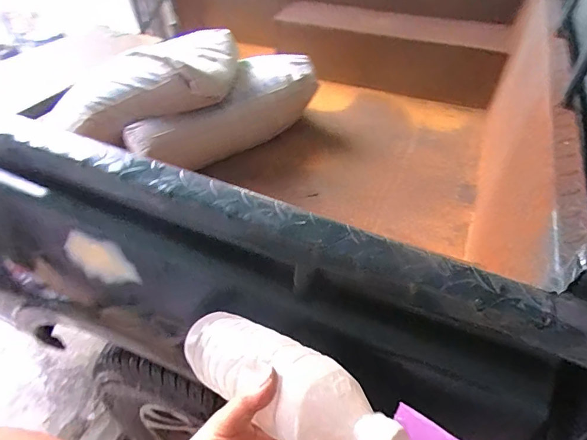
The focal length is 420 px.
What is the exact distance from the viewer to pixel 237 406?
306mm

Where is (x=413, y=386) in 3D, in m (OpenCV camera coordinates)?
(0.128, 0.179, 0.452)

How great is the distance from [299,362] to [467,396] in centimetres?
22.8

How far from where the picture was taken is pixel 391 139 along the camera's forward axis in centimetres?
141.8

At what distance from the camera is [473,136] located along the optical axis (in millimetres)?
1404

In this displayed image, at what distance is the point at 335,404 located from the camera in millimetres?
278

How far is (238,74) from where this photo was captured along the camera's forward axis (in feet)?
4.101

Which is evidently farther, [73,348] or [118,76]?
[73,348]

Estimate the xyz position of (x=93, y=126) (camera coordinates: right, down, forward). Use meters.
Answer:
(-0.545, -0.255, 1.114)

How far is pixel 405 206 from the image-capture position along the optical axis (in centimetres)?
115.1

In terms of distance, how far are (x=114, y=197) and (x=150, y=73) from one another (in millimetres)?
677

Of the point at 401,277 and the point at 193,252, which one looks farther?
the point at 193,252

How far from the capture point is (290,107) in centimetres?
132.1

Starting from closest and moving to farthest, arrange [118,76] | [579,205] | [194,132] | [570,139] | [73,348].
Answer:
1. [579,205]
2. [570,139]
3. [118,76]
4. [194,132]
5. [73,348]

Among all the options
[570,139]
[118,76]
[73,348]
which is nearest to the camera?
[570,139]

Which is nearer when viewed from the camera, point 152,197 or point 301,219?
point 301,219

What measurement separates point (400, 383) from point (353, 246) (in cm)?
16.5

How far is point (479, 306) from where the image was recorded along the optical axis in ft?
1.239

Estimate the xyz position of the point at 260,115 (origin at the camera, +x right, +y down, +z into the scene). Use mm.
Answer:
(-102, -321, 1277)

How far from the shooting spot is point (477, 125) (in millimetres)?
1427

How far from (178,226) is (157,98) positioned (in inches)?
27.38

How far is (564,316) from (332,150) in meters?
1.019

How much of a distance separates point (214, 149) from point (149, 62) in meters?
0.291
